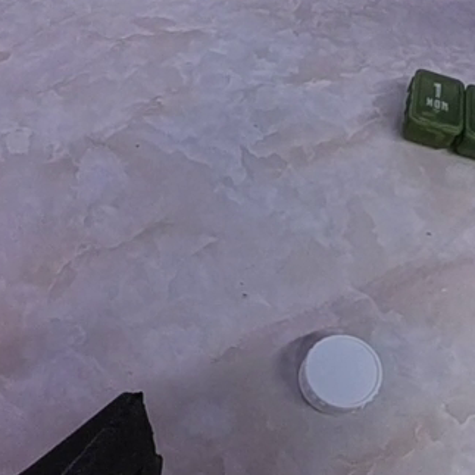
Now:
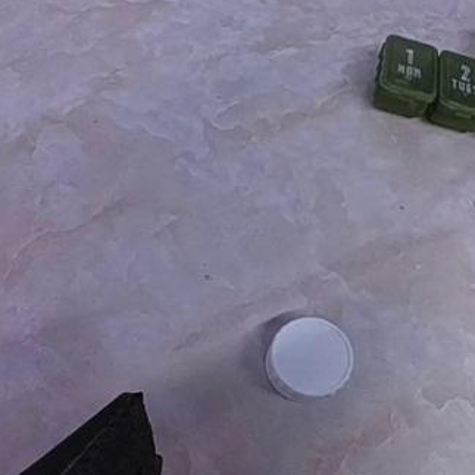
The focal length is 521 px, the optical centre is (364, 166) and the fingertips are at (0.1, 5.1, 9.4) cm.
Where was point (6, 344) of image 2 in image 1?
[49, 353]
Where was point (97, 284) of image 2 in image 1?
[139, 299]
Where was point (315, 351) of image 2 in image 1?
[346, 366]
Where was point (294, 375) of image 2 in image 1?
[326, 389]
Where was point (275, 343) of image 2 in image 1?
[308, 358]
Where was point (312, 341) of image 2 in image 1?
[343, 358]
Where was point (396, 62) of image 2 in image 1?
[424, 95]
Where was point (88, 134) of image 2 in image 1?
[131, 157]
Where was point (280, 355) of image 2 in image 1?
[312, 369]
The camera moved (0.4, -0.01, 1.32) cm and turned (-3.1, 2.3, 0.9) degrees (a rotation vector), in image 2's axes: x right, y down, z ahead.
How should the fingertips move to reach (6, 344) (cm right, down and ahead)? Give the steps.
In image 1: (49, 353)
Lens distortion: too large to triangulate
Depth ≈ 15.0 cm
Right of the camera ≈ -13.0 cm
Down from the camera ≈ 6.5 cm
From the fingertips = (right, down, depth) − fingertips = (-13.0, 6.5, 15.0) − (0.1, 5.1, 9.4) = (-13.1, 1.4, 5.6) cm
Between the fingers? no
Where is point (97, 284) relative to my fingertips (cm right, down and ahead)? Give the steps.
In image 1: (139, 299)
Lens distortion: too large to triangulate
Depth ≈ 17.4 cm
Right of the camera ≈ -10.0 cm
Down from the camera ≈ 4.4 cm
From the fingertips = (right, down, depth) − fingertips = (-10.0, 4.4, 17.4) − (0.1, 5.1, 9.4) = (-10.1, -0.7, 8.0) cm
Between the fingers? no
